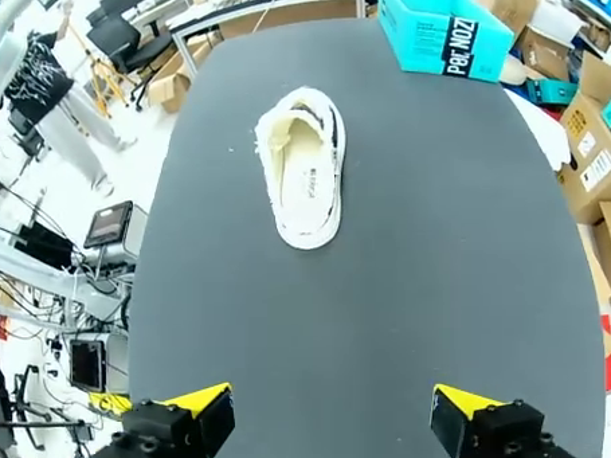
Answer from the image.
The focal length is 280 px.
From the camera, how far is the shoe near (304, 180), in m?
The shoe near (304, 180) sits about 0.364 meters away.
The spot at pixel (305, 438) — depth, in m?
Estimated at 0.241 meters.
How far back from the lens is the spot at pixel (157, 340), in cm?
I'd estimate 32.2 centimeters.
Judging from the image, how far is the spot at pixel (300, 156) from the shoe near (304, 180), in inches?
About 1.7 inches.
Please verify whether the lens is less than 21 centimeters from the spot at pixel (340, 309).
No.
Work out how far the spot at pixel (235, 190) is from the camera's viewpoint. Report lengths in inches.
16.0 inches.
